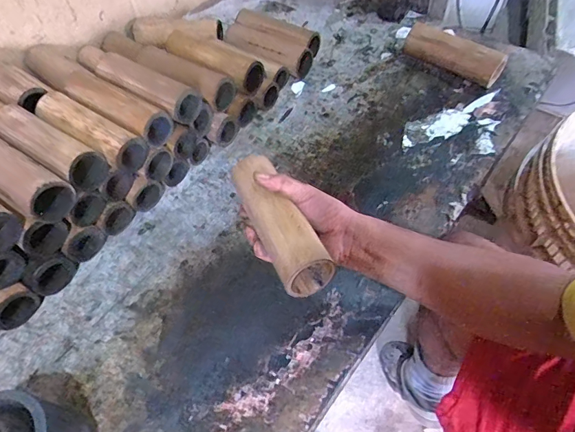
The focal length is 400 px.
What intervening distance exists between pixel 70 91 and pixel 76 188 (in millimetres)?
172

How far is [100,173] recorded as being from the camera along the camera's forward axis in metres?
0.529

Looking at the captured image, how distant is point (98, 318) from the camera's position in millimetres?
522

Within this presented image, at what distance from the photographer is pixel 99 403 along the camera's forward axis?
459mm

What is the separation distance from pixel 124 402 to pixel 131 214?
265mm

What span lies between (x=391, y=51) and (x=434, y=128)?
0.732 feet

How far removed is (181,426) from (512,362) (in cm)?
37.7

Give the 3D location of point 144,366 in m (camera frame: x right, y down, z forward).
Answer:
(-0.170, 0.180, 0.481)

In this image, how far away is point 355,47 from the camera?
2.721 ft

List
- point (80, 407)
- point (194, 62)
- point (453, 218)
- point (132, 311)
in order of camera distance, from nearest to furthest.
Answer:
point (80, 407) → point (132, 311) → point (453, 218) → point (194, 62)

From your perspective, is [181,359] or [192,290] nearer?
[181,359]

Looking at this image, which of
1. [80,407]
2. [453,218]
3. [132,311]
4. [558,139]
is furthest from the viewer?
[558,139]

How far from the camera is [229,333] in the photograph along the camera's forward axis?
1.641ft

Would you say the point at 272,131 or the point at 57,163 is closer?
the point at 57,163

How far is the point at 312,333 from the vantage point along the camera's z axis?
490 millimetres

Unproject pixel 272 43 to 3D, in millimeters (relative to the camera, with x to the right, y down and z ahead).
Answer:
(-28, -322, 753)

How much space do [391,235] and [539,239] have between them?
30.6cm

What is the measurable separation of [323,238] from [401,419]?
0.679m

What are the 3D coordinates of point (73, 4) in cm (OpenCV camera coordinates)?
(-38.6, -38.1, 72.6)

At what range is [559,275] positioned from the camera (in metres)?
0.400

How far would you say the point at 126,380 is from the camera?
1.550 feet

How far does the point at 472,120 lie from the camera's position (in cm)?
69.2
